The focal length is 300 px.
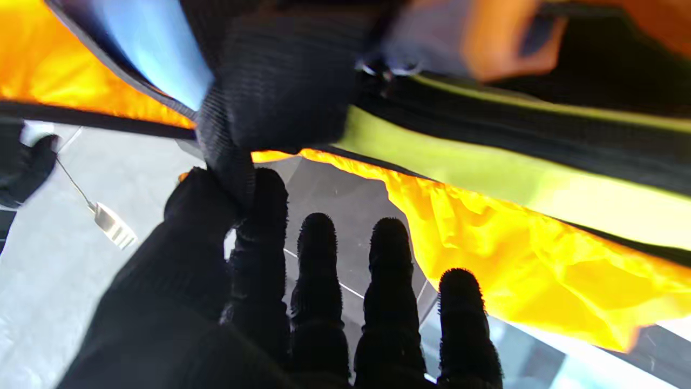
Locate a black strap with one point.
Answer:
(270, 80)

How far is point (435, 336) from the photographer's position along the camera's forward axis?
1.419 ft

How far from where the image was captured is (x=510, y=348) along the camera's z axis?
1.317ft

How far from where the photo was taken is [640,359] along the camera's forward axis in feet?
1.199

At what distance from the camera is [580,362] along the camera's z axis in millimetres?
383
